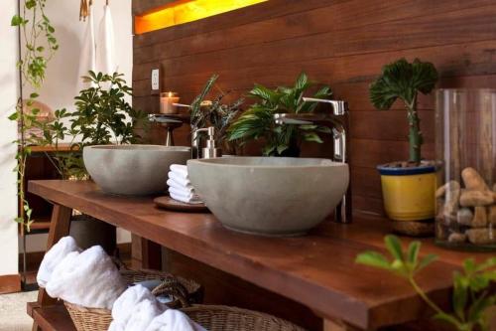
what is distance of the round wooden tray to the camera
~289 centimeters.

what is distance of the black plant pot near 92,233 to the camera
~430 centimeters.

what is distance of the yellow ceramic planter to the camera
~248 centimeters.

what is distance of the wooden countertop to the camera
~226 centimeters.

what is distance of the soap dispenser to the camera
~313 centimeters.

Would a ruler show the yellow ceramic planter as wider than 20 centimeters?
No.

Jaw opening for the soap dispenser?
~6 centimeters.

